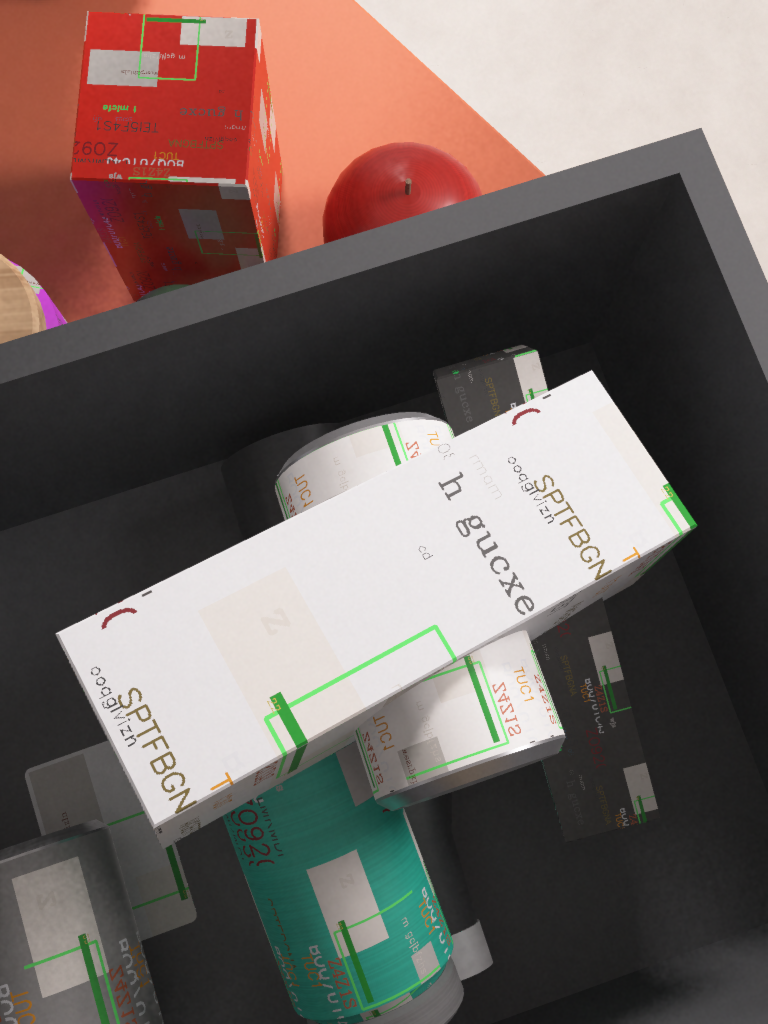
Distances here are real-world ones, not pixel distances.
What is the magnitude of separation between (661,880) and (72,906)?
0.817 ft

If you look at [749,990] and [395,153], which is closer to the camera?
[749,990]

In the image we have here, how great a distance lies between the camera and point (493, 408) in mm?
417

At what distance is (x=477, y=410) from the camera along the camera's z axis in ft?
1.367

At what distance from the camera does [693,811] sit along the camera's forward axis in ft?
1.700

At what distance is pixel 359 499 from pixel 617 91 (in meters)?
1.032

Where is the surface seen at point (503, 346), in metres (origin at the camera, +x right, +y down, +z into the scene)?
(0.053, -0.074, 0.523)

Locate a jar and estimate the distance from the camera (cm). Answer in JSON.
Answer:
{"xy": [346, 899], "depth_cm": 40.8}

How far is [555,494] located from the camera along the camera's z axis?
0.384 meters

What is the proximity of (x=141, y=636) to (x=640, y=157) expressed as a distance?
9.08 inches

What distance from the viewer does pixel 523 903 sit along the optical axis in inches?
20.06

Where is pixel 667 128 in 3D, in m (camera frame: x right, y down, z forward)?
(0.304, -0.412, 1.256)

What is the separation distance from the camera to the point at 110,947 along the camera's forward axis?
0.454m

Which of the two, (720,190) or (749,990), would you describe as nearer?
(720,190)

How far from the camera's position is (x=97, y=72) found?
457 mm

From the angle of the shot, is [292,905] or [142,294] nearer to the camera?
[292,905]

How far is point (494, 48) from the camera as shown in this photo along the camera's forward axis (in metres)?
1.274

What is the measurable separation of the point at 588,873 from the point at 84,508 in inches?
11.05
